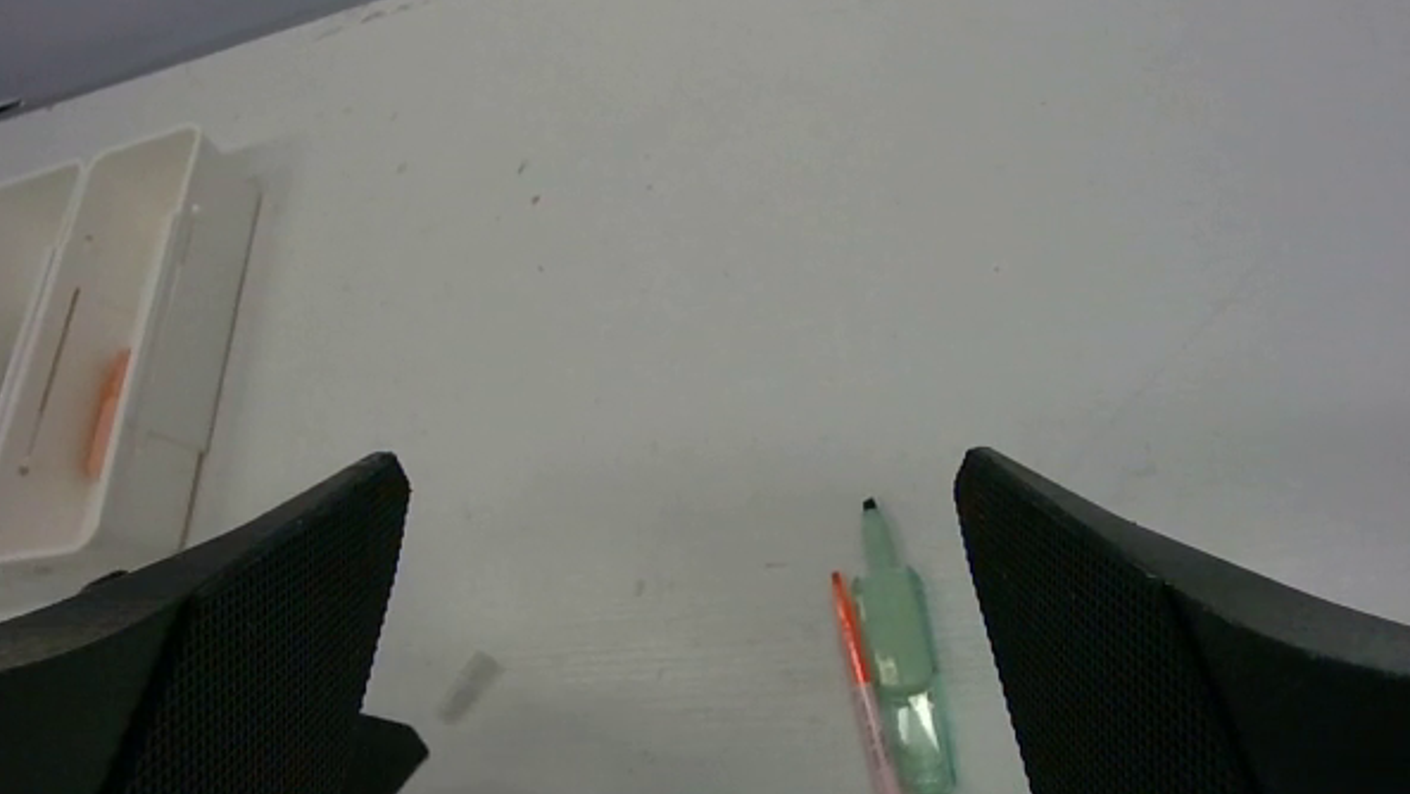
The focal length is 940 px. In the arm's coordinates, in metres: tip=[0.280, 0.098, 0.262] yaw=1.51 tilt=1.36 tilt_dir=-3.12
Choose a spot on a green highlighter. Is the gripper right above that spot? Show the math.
Green highlighter: at (890, 593)
Going straight down, the gripper lands at: (928, 663)
Gap right in the picture ≈ -0.012 m
Gap up in the picture ≈ 0.026 m
Picture right, in the arm's axes = (cos(yaw), sin(yaw)) = (cos(1.51), sin(1.51)) = (0.061, 0.998)
Picture up, in the arm's axes = (-sin(yaw), cos(yaw)) = (-0.998, 0.061)
Move = gap right * picture right + gap up * picture up = -0.012 * (0.061, 0.998) + 0.026 * (-0.998, 0.061) = (-0.027, -0.010) m
Target = tip + move = (0.280, 0.098) + (-0.027, -0.010) = (0.253, 0.088) m
Distance to move = sqrt((-0.027)^2 + (-0.010)^2) = 0.029 m
Lined up (within 0.02 m)? 0.029 >= 0.02, so no
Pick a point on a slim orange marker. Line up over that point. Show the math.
Slim orange marker: at (885, 780)
Going straight down, the gripper lands at: (928, 663)
Gap right in the picture ≈ -0.022 m
Gap up in the picture ≈ -0.039 m
Picture right, in the arm's axes = (cos(yaw), sin(yaw)) = (cos(1.51), sin(1.51)) = (0.061, 0.998)
Picture up, in the arm's axes = (-sin(yaw), cos(yaw)) = (-0.998, 0.061)
Move = gap right * picture right + gap up * picture up = -0.022 * (0.061, 0.998) + (-0.039) * (-0.998, 0.061) = (0.038, -0.024) m
Target = tip + move = (0.280, 0.098) + (0.038, -0.024) = (0.318, 0.074) m
Distance to move = sqrt(0.038^2 + (-0.024)^2) = 0.045 m
Lined up to begin with (within 0.02 m)? 0.045 >= 0.02, so no
